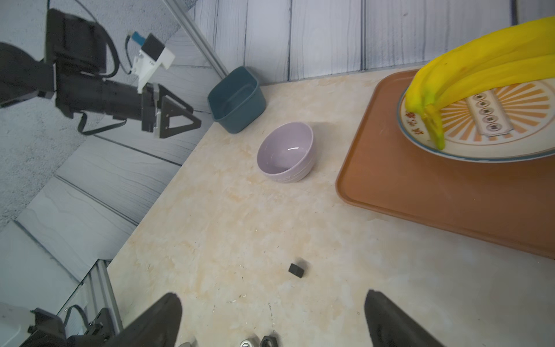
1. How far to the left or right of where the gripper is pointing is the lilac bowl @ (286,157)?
0.022 metres to the right.
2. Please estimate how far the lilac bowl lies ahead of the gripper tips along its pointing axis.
0.309 metres.
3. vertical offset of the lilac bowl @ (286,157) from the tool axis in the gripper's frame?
0.040 metres down.
